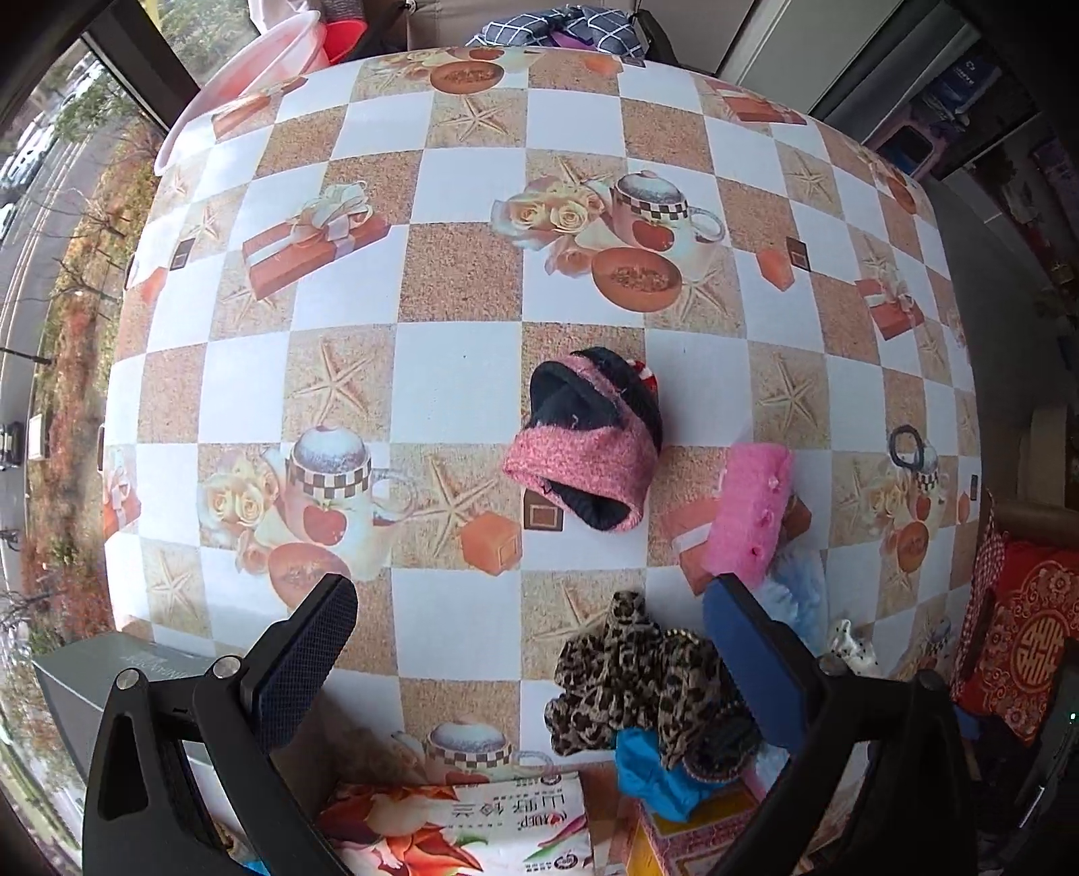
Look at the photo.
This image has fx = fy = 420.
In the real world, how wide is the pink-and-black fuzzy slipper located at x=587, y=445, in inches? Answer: roughly 2.3 inches
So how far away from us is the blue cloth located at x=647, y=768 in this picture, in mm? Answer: 165 millimetres.
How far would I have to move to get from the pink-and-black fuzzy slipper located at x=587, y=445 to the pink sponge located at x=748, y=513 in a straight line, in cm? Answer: About 9.0 centimetres.
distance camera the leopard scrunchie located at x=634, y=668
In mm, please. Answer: 164 millimetres from the camera.
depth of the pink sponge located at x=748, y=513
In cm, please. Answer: Around 17.6 centimetres.
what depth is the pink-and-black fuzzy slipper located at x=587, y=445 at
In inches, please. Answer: The pink-and-black fuzzy slipper located at x=587, y=445 sits about 6.1 inches away.
